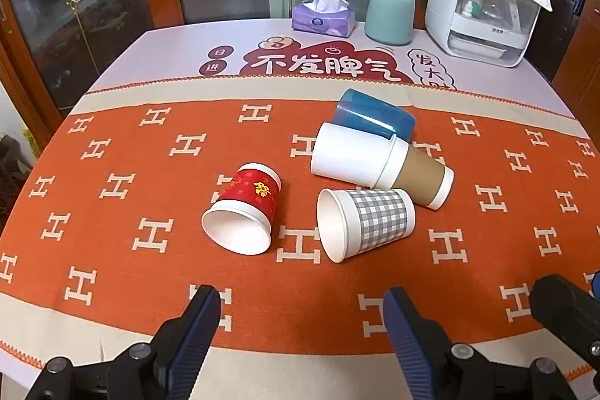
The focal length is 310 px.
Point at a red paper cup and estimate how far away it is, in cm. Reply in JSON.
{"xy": [236, 223], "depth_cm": 31.1}
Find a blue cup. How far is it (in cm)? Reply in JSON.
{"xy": [362, 112], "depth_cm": 39.3}
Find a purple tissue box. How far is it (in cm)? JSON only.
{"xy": [337, 24], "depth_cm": 62.6}
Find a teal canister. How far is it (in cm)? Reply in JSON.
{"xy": [392, 3], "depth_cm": 55.4}
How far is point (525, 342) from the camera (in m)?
0.270
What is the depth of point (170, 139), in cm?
44.0
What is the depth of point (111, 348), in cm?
26.3
